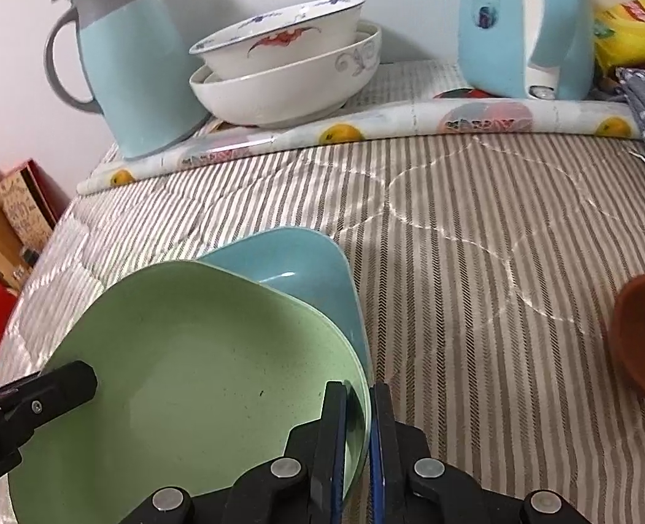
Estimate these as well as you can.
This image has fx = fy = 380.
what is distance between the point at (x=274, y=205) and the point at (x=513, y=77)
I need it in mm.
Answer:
Estimated: 246 mm.
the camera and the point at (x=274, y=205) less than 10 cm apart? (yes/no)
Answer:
No.
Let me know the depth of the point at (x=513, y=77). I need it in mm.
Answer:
287 mm.
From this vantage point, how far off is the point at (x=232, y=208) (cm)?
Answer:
The camera is 30.4 cm from the point at (x=232, y=208).
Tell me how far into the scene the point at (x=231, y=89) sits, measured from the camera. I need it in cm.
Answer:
29.3 cm or so.
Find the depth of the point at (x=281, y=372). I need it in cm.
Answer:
It's 14.0 cm away.
